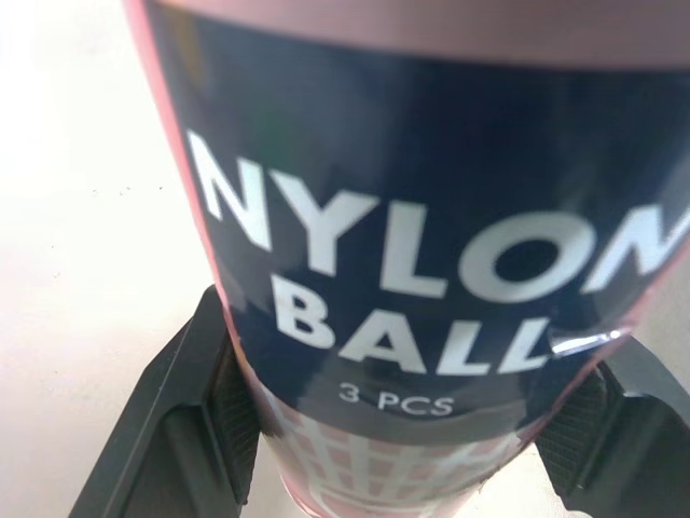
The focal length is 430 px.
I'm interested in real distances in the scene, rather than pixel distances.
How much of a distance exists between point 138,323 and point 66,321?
0.021m

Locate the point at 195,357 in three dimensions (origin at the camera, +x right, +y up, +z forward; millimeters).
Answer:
(-22, -15, 62)

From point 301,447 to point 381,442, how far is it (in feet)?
0.046

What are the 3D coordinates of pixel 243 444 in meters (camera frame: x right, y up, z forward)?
(-0.016, -0.030, 0.067)

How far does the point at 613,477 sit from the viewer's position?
2.39 inches

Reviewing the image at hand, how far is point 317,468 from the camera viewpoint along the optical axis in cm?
6.6

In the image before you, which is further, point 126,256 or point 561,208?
point 126,256

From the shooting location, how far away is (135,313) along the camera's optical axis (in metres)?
0.122

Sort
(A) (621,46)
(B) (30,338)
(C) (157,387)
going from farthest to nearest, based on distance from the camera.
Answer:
(B) (30,338), (C) (157,387), (A) (621,46)

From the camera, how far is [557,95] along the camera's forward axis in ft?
0.120

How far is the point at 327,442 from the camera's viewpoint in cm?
6.0

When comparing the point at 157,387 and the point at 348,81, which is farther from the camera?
the point at 157,387

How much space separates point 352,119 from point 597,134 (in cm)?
2.2

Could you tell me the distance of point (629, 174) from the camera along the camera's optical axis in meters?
0.040

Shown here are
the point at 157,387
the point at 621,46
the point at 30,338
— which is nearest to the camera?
the point at 621,46

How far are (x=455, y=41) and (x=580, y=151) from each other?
0.050ft

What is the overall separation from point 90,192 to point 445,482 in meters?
0.136

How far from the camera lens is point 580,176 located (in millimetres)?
40

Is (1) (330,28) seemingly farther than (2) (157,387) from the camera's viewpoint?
No

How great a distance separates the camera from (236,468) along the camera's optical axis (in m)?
0.065

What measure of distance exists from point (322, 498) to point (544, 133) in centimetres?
6.6

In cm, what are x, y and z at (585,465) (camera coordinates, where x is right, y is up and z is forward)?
(3.6, -3.1, 6.3)

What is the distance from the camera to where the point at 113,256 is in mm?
129
